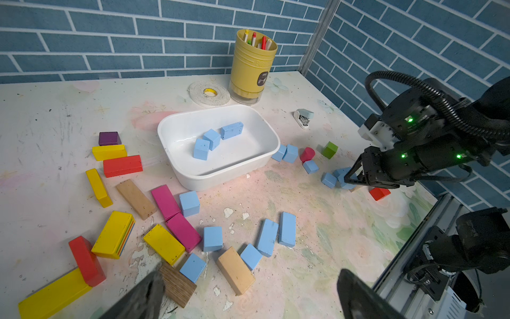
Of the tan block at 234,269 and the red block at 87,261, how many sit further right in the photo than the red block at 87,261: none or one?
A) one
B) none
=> A
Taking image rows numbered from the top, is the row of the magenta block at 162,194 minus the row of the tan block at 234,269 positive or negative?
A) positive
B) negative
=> B
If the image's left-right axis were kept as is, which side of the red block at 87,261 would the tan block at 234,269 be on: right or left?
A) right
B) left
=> A
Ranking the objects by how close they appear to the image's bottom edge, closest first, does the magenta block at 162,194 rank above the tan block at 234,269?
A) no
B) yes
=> A
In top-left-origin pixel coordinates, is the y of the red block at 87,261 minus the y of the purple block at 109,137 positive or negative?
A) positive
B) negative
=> A
